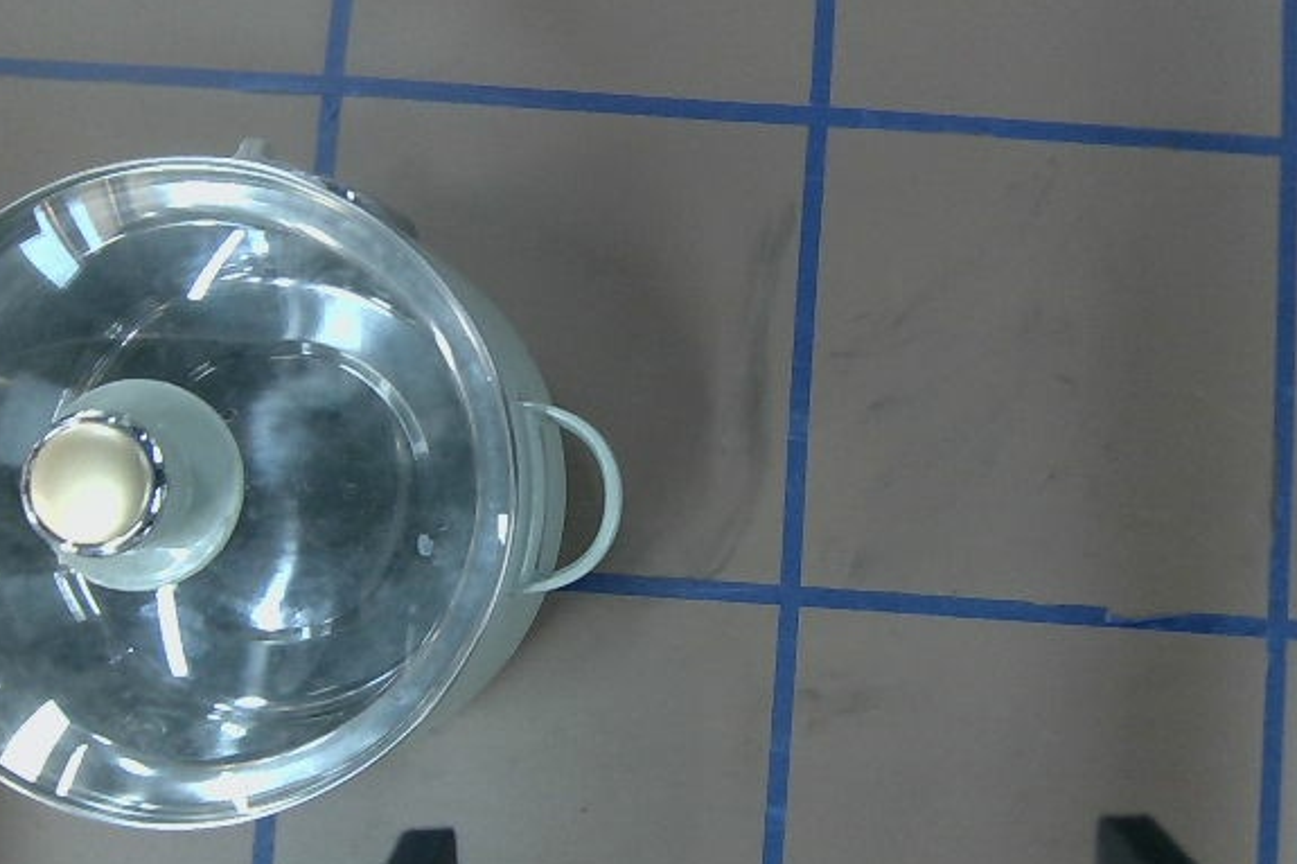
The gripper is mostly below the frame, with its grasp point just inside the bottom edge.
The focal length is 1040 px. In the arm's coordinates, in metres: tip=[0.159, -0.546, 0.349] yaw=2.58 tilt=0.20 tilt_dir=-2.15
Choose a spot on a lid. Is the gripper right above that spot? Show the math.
Lid: pixel (303, 619)
Where the gripper would land: (717, 657)
Offset right in the image: about -0.159 m
Offset up in the image: about 0.025 m
Image right, in the arm's axes = (cos(yaw), sin(yaw)) = (cos(2.58), sin(2.58)) = (-0.846, 0.533)
Image up, in the arm's axes = (-sin(yaw), cos(yaw)) = (-0.533, -0.846)
Move = offset right * image right + offset up * image up = -0.159 * (-0.846, 0.533) + 0.025 * (-0.533, -0.846) = (0.121, -0.106) m
Goal = tip + move = (0.159, -0.546) + (0.121, -0.106) = (0.280, -0.652) m
Distance to move = sqrt(0.121^2 + (-0.106)^2) = 0.161 m
Lined up (within 0.02 m)? 0.161 >= 0.02, so no
